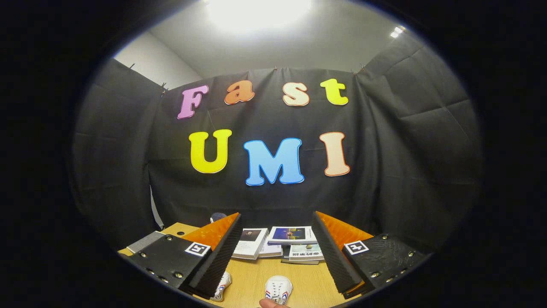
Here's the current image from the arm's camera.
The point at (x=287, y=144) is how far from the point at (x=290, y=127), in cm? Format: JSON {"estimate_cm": 12.9}
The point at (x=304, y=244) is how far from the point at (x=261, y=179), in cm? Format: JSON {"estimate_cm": 48.9}
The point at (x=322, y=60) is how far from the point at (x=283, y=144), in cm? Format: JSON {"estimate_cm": 220.1}
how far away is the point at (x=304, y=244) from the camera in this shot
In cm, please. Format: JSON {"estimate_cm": 53.0}
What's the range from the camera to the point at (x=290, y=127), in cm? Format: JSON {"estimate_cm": 85.7}
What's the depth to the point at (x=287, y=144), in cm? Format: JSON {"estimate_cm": 84.4}
